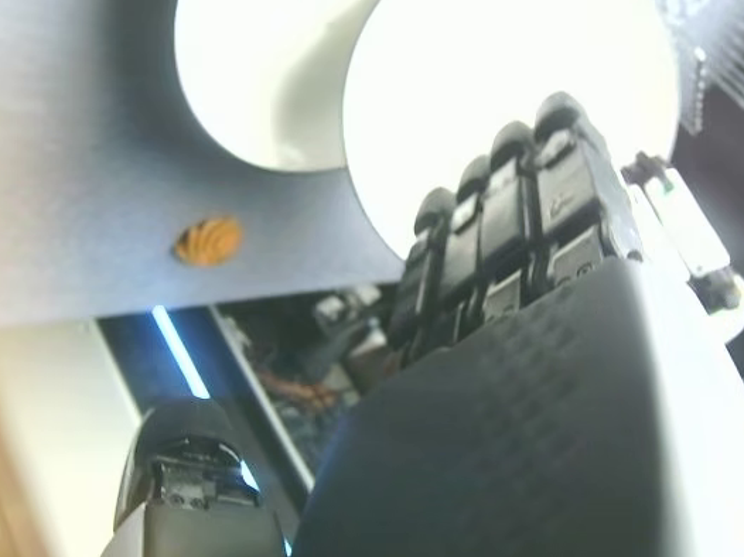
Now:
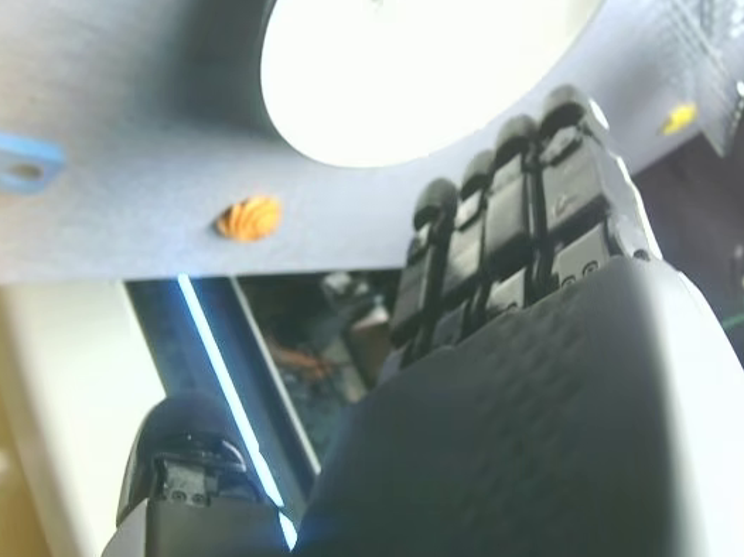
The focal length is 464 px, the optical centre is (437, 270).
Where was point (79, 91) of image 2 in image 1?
out of view
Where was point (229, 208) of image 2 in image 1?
[186, 231]
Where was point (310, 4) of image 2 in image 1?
out of view
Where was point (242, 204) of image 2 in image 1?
[199, 226]
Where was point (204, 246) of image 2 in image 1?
[166, 274]
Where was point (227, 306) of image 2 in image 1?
[209, 338]
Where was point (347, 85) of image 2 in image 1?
[285, 85]
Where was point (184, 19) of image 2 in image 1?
[94, 25]
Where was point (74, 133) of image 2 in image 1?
out of view
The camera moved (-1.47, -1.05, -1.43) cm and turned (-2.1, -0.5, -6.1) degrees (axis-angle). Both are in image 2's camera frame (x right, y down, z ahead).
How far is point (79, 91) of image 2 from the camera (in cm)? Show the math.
Same point in image 1: out of view, so can't triangulate
Depth by eye ~ 17.7 cm
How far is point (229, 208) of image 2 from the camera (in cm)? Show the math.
Same point in image 1: (186, 231)
Lens distortion: small
Corrected for the turn = (186, 231) rotated by (2.1, 0.5, 6.1) degrees = (196, 188)
Shift in x = 196 - 229 = -33 px
Pixels from centre = 196 - 437 = -241 px
Depth = (focal length * move right - pixels from centre * move ahead) / shift = (464 * (-1.47) - (-241) * (-1.43)) / (-33) = (-682.08 - 344.63) / (-33) = -1026.71 / (-33) = 31.1 cm
